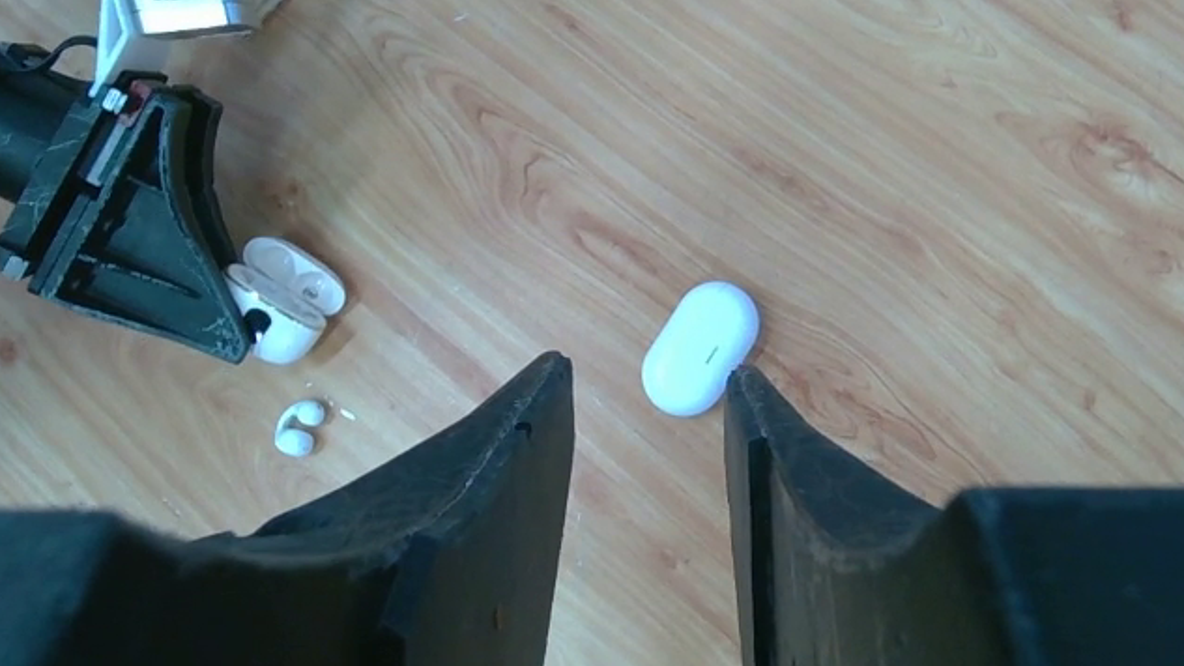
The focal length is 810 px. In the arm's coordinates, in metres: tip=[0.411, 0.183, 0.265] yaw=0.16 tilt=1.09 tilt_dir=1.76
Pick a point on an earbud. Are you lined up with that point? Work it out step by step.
Earbud: pixel (303, 416)
Going straight down, the gripper lands at: (702, 420)
Gap right in the picture ≈ -0.198 m
Gap up in the picture ≈ 0.003 m
Picture right, in the arm's axes = (cos(yaw), sin(yaw)) = (cos(0.16), sin(0.16)) = (0.987, 0.159)
Picture up, in the arm's axes = (-sin(yaw), cos(yaw)) = (-0.159, 0.987)
Move = gap right * picture right + gap up * picture up = -0.198 * (0.987, 0.159) + 0.003 * (-0.159, 0.987) = (-0.196, -0.029) m
New position = tip + move = (0.411, 0.183) + (-0.196, -0.029) = (0.215, 0.154) m
Length of the move = sqrt((-0.196)^2 + (-0.029)^2) = 0.198 m
Lined up (within 0.02 m)? 0.198 >= 0.02, so no
